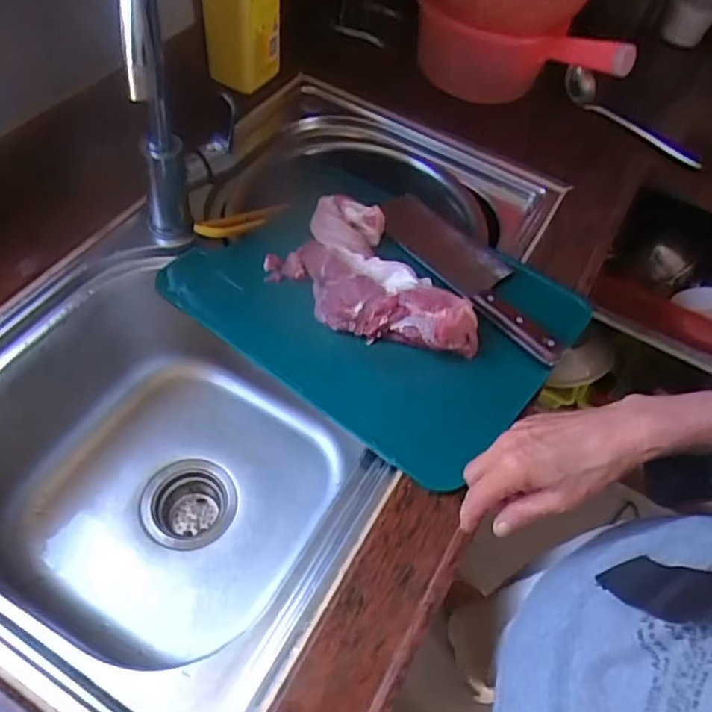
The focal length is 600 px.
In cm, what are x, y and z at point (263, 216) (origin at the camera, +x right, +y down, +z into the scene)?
(-11.4, -17.2, 73.8)

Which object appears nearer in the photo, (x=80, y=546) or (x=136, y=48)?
(x=136, y=48)

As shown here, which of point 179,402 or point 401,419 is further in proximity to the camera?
point 179,402

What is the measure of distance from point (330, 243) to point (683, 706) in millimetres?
524

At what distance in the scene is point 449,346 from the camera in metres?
0.586

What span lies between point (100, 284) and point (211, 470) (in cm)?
26.0

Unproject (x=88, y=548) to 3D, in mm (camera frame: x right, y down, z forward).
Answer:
(-299, 215, 668)

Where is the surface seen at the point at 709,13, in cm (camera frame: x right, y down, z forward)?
(60.2, -58.5, 101.8)

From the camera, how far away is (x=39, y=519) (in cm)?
68.9

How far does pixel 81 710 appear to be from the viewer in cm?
41.2

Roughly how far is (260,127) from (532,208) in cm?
38.1

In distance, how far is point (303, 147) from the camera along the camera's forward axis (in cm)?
83.3

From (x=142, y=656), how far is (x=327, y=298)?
405mm

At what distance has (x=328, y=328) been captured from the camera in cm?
62.0

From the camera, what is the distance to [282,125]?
82.8 cm

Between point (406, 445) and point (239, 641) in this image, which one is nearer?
point (239, 641)

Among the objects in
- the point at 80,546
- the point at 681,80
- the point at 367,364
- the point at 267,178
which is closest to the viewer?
the point at 367,364

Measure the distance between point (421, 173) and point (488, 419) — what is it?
42.1cm

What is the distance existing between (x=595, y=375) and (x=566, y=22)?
2.737 ft

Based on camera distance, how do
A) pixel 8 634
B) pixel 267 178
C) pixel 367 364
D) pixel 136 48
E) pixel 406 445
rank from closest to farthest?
pixel 136 48
pixel 8 634
pixel 406 445
pixel 367 364
pixel 267 178

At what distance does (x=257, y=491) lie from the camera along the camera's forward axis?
0.731 m

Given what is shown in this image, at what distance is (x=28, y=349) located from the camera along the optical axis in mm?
598

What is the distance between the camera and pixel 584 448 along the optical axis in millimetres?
390
